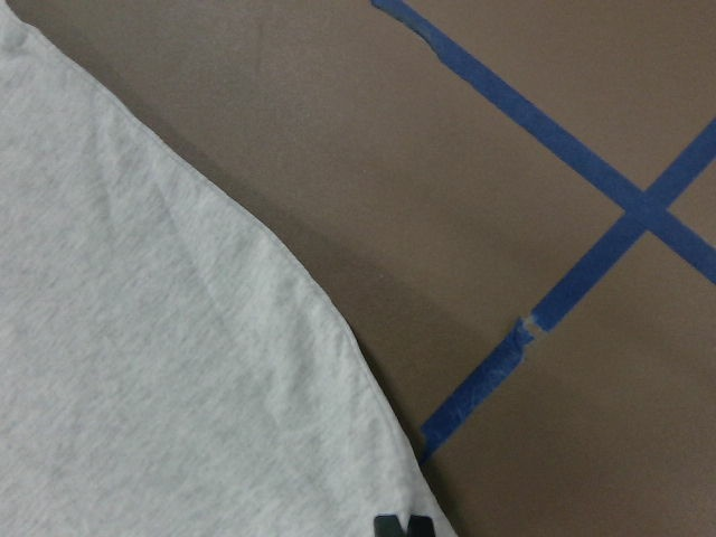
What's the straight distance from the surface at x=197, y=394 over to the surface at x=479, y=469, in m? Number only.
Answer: 0.113
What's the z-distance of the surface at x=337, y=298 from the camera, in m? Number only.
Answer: 0.209
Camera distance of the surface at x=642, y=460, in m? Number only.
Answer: 0.183
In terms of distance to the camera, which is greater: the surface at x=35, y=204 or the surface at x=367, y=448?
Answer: surface at x=35, y=204
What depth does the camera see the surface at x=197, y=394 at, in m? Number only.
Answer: 0.209
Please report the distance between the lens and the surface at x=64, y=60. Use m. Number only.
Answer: 0.244
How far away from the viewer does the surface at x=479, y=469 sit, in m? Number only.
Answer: 0.191
